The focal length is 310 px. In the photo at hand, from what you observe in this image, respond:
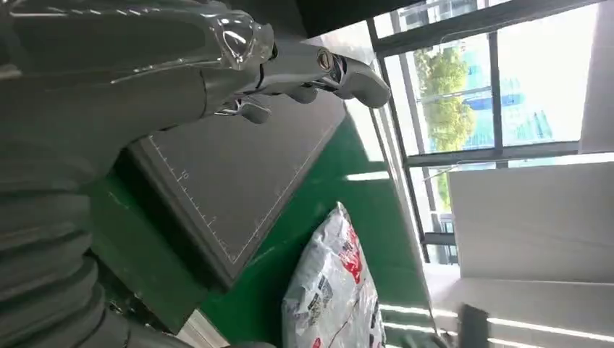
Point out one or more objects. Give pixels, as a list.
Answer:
- parcel (334, 297)

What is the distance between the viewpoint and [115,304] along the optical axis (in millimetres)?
241
